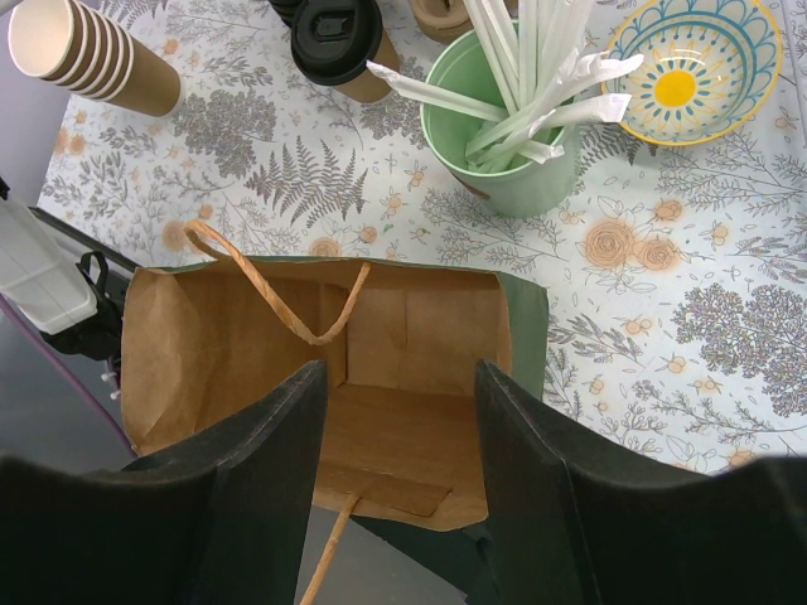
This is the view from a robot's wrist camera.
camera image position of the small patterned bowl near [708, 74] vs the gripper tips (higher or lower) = higher
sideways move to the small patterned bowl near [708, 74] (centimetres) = right by 25.4
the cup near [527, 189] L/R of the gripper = right
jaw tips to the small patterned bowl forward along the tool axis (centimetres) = 33.2
